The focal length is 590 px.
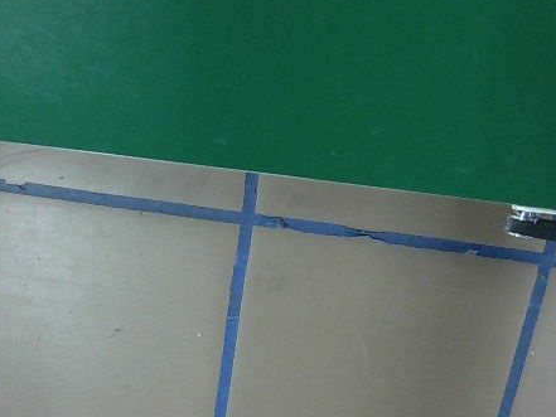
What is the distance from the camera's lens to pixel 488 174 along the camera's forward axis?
37.9 cm

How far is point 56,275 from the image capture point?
0.468 meters

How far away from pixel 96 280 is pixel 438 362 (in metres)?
0.288

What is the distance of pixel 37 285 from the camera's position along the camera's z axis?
47.0 cm

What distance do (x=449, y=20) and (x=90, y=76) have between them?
0.730ft

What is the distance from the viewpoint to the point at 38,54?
0.362m

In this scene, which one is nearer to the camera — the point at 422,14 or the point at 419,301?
the point at 422,14

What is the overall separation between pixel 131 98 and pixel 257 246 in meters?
0.157

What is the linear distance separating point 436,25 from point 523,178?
11.1 cm

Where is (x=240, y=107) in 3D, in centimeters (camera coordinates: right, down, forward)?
(-2.4, -6.3, 37.0)

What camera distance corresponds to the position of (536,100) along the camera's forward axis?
37.1 cm

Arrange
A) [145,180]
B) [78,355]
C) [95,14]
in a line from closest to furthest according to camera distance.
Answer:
[95,14] → [145,180] → [78,355]

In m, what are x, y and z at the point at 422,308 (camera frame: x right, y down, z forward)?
(0.117, 0.081, 0.476)

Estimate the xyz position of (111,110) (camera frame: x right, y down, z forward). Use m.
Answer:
(-0.105, -0.062, 0.369)

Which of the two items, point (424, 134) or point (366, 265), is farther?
point (366, 265)

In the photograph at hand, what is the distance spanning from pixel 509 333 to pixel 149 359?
0.977 feet

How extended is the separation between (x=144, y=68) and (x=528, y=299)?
34.4cm

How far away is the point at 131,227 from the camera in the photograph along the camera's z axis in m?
0.460

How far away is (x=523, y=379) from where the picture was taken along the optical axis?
0.491 metres

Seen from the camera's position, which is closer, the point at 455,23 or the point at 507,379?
the point at 455,23

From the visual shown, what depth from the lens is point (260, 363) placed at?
487 millimetres

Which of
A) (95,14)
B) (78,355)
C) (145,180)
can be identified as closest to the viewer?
(95,14)

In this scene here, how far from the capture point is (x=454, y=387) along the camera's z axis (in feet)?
1.616
